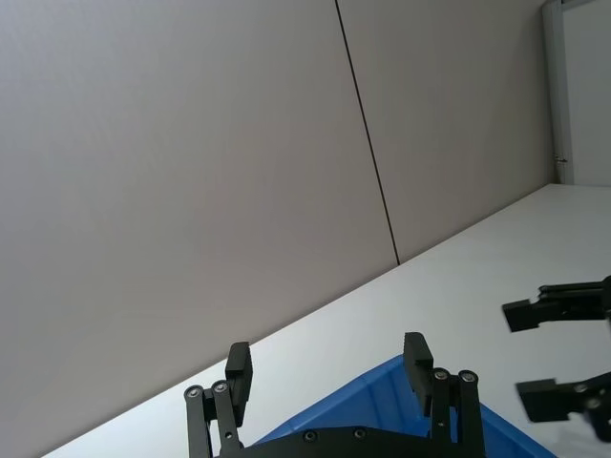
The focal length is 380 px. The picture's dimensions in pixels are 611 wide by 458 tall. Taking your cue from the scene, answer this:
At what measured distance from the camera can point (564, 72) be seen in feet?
2.315

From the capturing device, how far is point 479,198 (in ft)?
2.379

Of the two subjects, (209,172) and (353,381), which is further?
(209,172)

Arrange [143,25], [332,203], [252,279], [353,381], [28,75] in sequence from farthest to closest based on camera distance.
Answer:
[332,203] > [252,279] > [143,25] > [28,75] > [353,381]

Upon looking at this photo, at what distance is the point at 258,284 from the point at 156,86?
297 mm

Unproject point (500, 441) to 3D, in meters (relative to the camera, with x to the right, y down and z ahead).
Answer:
(0.132, 0.148, 0.253)

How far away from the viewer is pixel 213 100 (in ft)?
1.599

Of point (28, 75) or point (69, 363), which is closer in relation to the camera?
point (28, 75)

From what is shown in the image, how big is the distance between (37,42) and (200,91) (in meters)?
0.173

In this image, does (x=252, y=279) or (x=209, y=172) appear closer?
(x=209, y=172)

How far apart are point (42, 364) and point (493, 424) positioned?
47.8 centimetres

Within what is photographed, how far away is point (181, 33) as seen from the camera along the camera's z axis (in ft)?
1.505

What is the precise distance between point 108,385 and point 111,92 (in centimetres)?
36.4

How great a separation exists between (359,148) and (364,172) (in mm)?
39

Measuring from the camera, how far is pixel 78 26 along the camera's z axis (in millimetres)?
413

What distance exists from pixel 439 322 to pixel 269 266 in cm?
24.6

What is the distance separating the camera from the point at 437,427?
0.139m

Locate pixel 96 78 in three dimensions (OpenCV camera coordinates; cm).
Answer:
(-24.1, -16.6, 42.8)

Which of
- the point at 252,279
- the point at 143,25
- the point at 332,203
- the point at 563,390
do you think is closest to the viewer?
the point at 563,390

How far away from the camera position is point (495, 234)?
66.4 cm

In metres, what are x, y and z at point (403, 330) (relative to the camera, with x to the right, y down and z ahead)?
(0.126, 0.140, 0.491)

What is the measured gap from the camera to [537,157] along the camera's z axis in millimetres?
778

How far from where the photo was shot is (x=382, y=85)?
0.593 m
